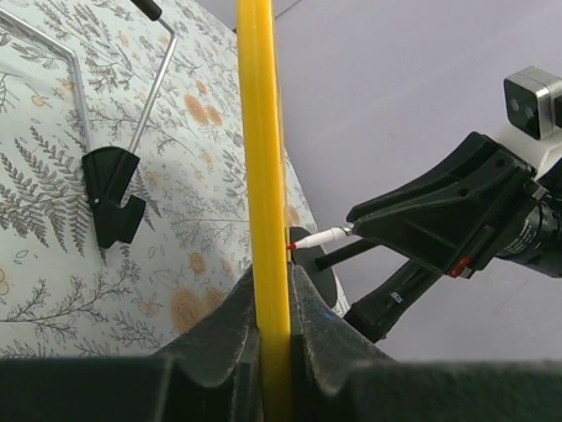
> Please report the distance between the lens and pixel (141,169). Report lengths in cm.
about 40.3 cm
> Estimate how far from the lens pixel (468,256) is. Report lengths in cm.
about 36.0 cm
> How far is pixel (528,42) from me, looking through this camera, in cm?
about 67.3 cm
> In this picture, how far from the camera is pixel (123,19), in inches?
about 19.5 in
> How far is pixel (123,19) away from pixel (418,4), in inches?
about 18.6 in
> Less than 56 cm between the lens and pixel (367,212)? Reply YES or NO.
YES
